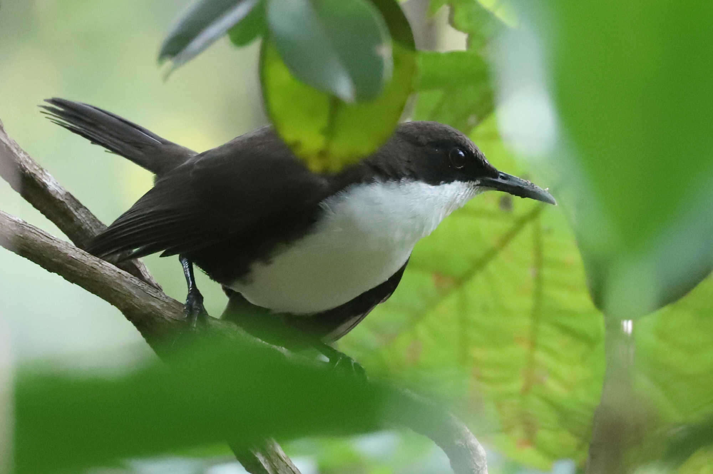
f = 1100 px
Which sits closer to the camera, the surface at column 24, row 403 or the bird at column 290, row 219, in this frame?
surface at column 24, row 403
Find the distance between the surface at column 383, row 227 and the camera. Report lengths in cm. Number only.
41.3
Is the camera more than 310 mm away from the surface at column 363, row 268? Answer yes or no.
Yes
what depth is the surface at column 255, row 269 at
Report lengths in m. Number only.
0.418
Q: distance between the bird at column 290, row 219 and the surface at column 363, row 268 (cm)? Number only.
3.4
